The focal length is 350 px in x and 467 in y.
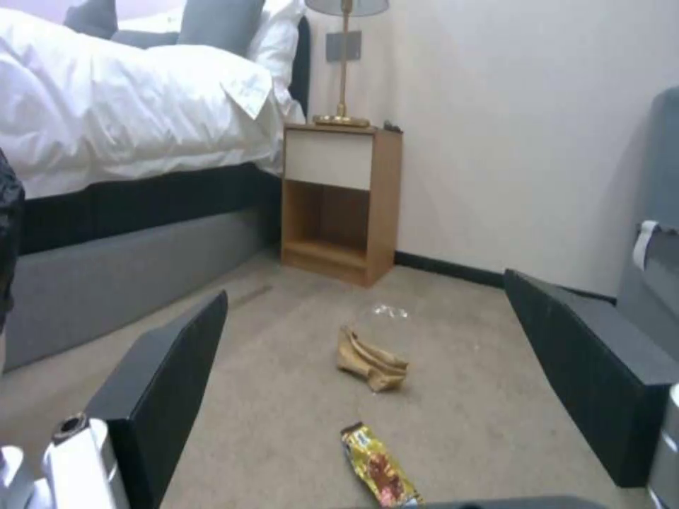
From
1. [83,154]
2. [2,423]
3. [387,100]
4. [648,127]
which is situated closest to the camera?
[2,423]

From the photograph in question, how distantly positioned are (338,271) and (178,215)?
23.29 inches

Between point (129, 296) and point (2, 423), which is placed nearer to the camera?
point (2, 423)

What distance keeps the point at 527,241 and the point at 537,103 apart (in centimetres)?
38.4

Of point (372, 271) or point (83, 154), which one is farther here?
point (372, 271)

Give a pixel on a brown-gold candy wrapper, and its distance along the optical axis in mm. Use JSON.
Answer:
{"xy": [379, 469], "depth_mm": 559}

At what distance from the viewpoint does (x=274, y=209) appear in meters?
1.63

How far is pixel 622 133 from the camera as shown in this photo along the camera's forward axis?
3.786 feet

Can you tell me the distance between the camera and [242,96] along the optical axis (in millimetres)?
1120

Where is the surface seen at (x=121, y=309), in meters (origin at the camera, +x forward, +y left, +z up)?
(0.916, 0.578, -0.116)

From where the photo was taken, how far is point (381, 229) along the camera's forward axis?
1.38 meters

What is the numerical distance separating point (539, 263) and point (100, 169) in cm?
143.5

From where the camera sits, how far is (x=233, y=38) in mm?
1381

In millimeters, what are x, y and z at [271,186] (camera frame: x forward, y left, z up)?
(1539, 300, 215)

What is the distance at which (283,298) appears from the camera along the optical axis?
1171 mm

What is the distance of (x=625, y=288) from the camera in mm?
1031

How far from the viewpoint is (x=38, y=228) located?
74.7 centimetres

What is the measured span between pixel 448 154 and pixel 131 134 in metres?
1.12

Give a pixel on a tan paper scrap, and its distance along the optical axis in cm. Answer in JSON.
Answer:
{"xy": [371, 360], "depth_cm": 80.2}
